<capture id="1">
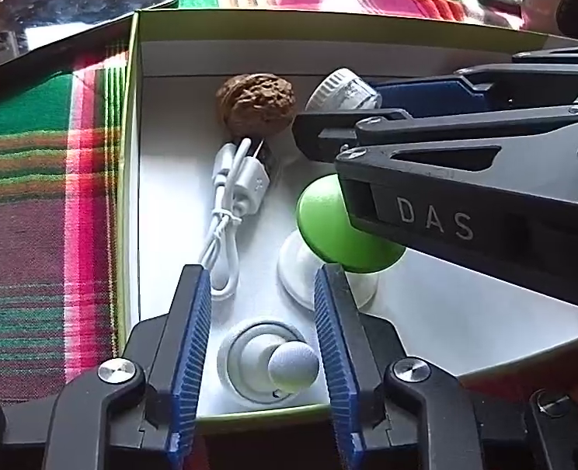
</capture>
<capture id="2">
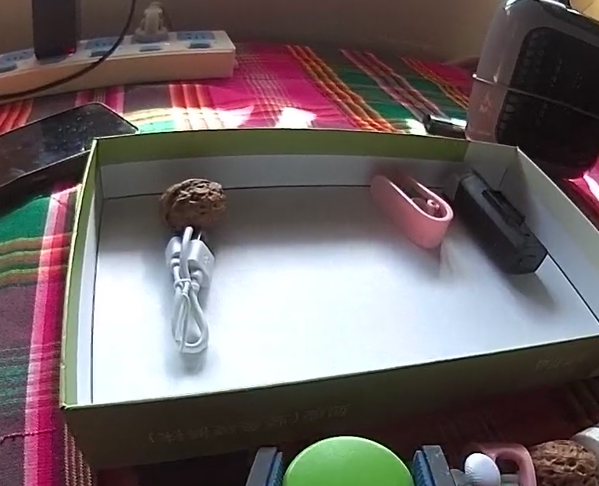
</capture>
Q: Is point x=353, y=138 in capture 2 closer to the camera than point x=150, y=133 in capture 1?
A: No.
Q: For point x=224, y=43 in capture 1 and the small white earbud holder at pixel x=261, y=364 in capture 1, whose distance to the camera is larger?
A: Point x=224, y=43 in capture 1.
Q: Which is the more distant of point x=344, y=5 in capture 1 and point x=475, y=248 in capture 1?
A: Point x=344, y=5 in capture 1.
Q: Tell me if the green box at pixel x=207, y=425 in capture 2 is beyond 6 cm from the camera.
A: Yes.
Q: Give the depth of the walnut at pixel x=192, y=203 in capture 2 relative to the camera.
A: 20.0 cm.
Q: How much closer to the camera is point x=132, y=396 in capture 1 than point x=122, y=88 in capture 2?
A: 27.8 cm.
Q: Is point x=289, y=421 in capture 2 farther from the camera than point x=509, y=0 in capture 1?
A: No.
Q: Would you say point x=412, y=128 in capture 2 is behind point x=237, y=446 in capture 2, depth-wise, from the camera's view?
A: Yes.
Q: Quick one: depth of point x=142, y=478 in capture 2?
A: 12.8 cm.
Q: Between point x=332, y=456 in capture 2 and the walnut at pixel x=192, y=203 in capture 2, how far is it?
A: 13.0 cm.
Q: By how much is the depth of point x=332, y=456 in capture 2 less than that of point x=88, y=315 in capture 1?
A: 3.8 cm.
